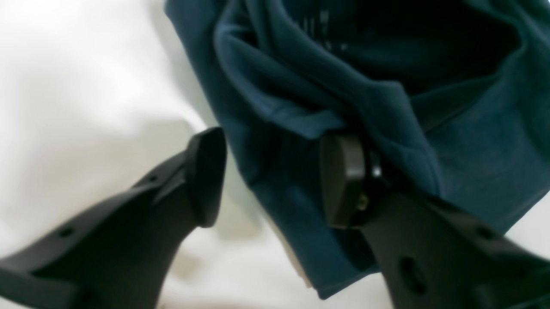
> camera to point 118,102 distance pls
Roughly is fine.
Approx. 6 in.
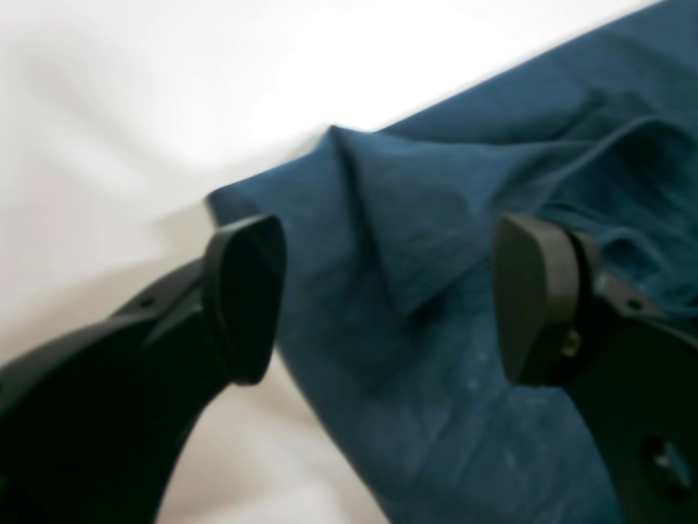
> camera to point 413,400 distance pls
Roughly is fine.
Approx. 6 in.
